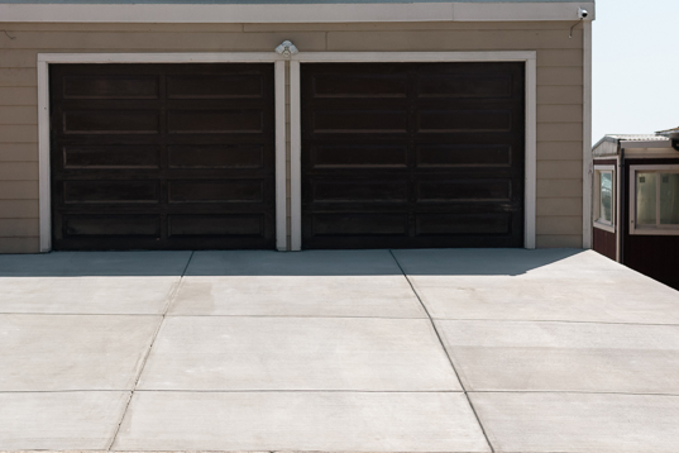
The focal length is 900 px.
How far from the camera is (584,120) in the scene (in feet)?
34.9

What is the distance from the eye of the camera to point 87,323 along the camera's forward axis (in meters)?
7.13

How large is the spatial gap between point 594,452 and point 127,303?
14.5ft

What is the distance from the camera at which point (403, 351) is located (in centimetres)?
651

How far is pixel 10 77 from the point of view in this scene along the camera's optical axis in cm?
1004

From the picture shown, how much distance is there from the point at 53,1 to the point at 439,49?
443cm

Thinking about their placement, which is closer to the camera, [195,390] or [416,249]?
[195,390]

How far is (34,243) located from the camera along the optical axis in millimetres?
10312

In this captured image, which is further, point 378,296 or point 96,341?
point 378,296

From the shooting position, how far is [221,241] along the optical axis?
10.6 m

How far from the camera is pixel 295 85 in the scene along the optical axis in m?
10.4

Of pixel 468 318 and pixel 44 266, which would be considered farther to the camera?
pixel 44 266

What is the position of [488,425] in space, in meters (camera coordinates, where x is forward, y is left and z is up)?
(5.11, -0.82, -1.10)

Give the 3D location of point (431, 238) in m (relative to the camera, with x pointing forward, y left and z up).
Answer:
(10.82, -1.09, -0.14)

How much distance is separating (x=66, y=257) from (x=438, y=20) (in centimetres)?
502

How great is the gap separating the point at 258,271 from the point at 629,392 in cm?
445

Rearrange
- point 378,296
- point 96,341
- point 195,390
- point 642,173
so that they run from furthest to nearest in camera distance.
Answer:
point 642,173 > point 378,296 > point 96,341 > point 195,390

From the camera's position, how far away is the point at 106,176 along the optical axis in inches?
409

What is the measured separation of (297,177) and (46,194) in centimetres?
291

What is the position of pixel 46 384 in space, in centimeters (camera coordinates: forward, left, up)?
(565, 186, -100)

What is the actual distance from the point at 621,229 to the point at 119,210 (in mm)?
9974

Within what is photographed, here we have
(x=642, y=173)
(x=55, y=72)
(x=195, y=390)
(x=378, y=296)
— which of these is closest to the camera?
(x=195, y=390)

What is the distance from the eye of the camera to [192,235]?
1056 centimetres
